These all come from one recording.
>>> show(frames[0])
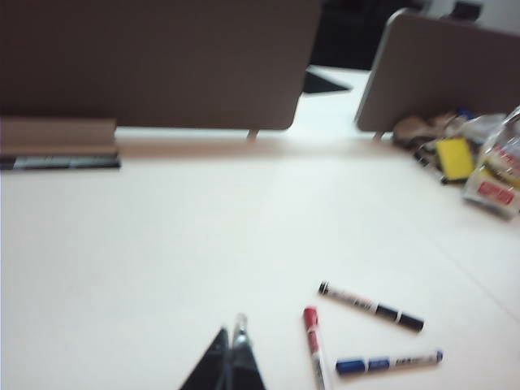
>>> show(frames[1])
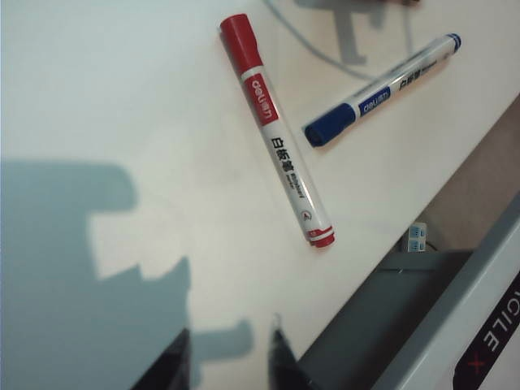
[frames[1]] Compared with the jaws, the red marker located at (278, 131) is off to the right.
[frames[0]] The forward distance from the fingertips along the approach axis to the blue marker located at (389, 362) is 9 in.
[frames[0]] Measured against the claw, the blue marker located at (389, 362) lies right.
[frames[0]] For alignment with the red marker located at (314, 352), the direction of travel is right.
